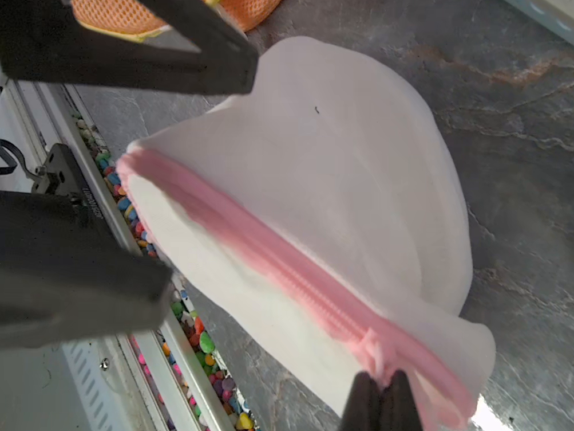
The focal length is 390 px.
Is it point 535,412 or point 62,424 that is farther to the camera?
point 62,424

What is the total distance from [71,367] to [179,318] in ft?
0.47

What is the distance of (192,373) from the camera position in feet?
1.09

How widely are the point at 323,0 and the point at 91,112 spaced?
306mm

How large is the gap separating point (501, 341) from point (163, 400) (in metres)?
0.27

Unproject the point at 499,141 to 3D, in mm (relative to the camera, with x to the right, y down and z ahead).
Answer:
(110, -36, 180)

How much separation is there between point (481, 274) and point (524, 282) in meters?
0.02

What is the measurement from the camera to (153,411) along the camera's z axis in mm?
357

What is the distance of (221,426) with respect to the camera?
0.31 meters

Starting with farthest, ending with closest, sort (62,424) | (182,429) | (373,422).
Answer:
(62,424), (182,429), (373,422)

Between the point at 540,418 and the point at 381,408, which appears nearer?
the point at 381,408

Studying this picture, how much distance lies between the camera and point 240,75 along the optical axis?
4.94 inches

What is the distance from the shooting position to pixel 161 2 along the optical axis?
10.7cm

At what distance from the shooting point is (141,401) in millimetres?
367

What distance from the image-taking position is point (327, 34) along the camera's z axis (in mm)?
257

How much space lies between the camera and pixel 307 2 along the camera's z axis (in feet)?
0.88

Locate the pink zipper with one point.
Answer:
(273, 253)

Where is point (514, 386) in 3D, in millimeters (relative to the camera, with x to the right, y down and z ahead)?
(110, 77, 174)
